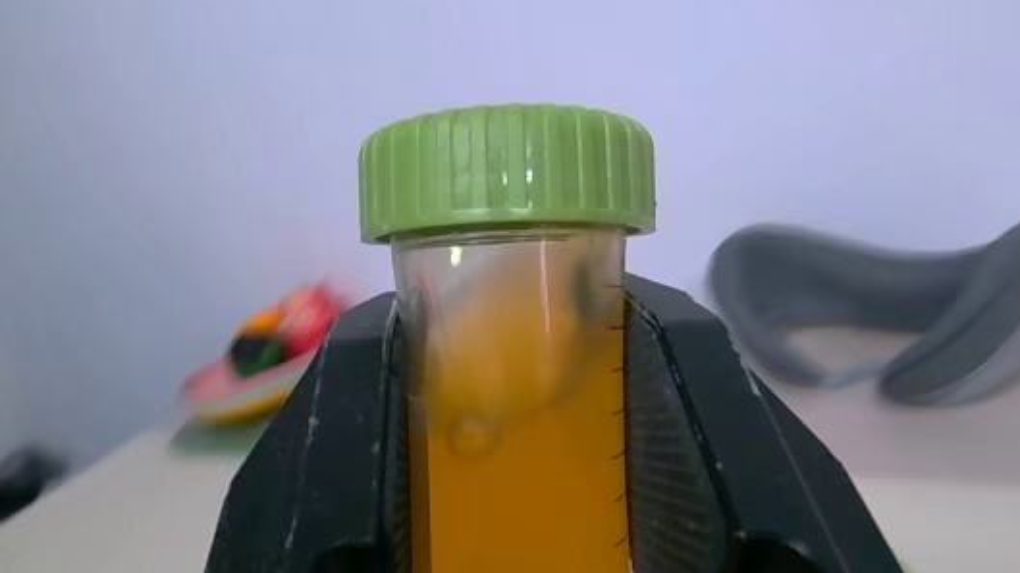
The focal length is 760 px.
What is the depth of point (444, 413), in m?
0.081
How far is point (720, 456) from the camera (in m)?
0.063
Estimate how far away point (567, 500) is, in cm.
8.0
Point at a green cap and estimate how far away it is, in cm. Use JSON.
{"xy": [481, 164], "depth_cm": 7.6}
